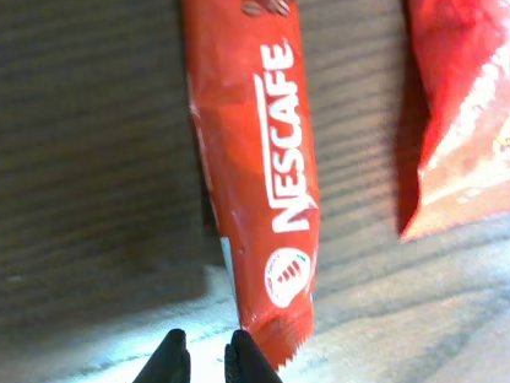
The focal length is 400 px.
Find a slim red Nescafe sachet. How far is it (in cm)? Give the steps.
Pixel: (245, 70)
Edges: (206, 181), (316, 168)
Apparent size = √((316 - 206)² + (181 - 168)²) = 111 px
True size ≈ 2.7 cm
Distance = focal length × true size / apparent size = 400 × 2.7 / 111 = 9.7 cm
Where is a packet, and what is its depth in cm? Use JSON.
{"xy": [502, 38], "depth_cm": 9.4}
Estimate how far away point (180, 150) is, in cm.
10.6
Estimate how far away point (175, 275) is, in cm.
11.0
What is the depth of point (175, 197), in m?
0.107
